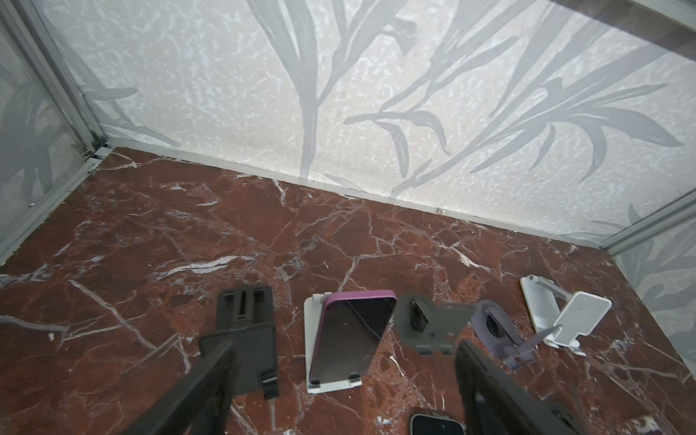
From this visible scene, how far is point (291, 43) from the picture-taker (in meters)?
0.35

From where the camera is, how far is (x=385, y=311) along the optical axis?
23.5cm

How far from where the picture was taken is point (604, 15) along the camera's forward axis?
31.6 centimetres

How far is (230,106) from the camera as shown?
0.42 m

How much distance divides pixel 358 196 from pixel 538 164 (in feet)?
1.19

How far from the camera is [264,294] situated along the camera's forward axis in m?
0.34

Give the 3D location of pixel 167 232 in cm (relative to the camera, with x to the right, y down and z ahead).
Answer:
(-27.0, 2.3, 36.7)

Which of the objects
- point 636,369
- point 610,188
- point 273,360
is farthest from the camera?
point 610,188

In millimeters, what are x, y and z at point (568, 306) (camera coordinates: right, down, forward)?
(347, 131, 381)

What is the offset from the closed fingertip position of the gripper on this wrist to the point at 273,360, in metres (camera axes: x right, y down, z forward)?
(-0.078, 0.094, 0.169)

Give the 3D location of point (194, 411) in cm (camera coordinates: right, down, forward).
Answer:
(-4.4, 5.3, 7.0)

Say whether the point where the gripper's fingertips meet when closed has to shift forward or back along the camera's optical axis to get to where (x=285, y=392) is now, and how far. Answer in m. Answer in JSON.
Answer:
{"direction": "forward", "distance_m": 0.197}

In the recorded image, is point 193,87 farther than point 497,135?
No

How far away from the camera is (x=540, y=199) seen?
0.55 m

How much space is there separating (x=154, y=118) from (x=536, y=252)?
81.4 cm

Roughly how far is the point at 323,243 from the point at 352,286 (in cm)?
8.6

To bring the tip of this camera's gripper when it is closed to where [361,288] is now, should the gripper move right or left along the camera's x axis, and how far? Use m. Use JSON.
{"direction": "right", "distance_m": 0.025}

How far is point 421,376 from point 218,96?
20.18 inches

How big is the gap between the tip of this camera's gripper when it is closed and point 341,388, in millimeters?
253

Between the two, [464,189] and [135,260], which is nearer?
[135,260]

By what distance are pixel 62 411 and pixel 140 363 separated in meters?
0.06

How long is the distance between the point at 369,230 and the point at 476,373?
1.275ft

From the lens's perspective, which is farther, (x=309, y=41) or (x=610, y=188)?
(x=610, y=188)

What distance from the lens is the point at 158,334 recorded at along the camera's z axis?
11.56 inches

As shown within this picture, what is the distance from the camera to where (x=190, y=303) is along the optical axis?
1.051ft

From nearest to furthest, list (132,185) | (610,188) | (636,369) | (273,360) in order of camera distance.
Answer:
(273,360), (132,185), (636,369), (610,188)

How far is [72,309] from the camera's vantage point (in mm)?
287
